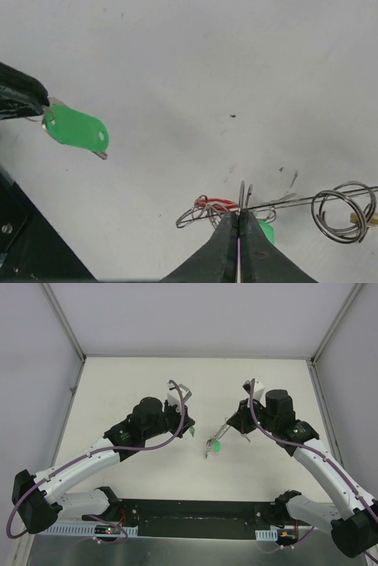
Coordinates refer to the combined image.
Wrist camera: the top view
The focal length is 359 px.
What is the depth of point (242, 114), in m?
0.379
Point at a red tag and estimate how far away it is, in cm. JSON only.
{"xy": [214, 203], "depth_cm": 37.5}
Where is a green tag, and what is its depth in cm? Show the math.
Location: (77, 130)
Edge pixels: (71, 145), (85, 114)
Size in pixels = sqrt((85 - 71)**2 + (145 - 114)**2) = 34 px
Real size ~ 1.8 cm
Depth = focal length * real size / size in pixels = 359 * 1.8 / 34 = 19.0 cm
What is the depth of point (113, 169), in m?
0.432
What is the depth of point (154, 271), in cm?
39.0
